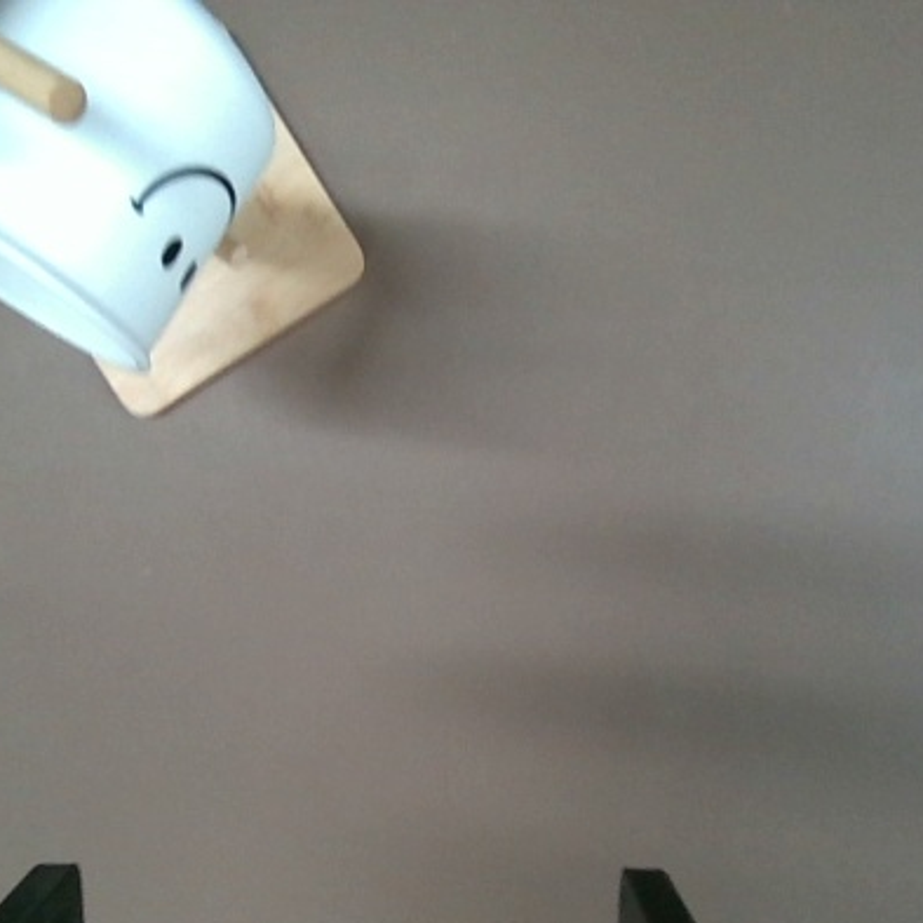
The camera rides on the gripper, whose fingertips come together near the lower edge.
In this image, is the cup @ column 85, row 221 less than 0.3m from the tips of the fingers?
Yep.
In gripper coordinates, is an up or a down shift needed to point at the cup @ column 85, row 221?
Up.
